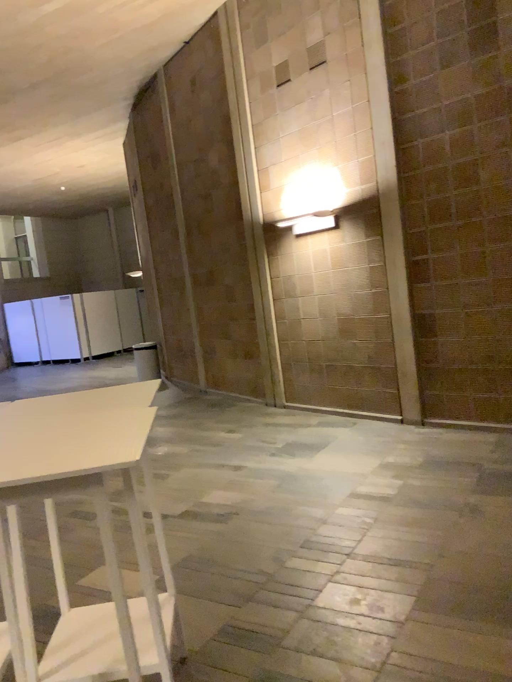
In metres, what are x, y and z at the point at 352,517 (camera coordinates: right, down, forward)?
(0.61, 1.14, 3.53)

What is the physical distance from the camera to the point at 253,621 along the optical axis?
2580 mm

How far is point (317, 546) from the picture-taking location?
10.5 feet

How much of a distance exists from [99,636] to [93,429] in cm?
101

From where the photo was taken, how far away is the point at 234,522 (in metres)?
3.67

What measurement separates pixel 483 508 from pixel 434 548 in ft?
1.97

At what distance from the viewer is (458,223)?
489 centimetres

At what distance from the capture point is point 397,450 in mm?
4688

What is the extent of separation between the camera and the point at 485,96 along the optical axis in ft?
15.0

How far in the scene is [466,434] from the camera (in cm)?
491

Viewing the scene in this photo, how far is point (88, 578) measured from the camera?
2838 millimetres

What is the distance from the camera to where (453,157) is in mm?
4852

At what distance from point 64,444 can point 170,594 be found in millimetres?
1080

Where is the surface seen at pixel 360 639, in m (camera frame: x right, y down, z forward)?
(0.44, 1.27, 2.35)

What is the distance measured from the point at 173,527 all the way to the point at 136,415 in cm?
232

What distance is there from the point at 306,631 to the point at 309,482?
1.79 metres

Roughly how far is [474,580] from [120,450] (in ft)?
6.98

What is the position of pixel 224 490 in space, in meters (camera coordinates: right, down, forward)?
(-0.23, 1.18, 4.27)
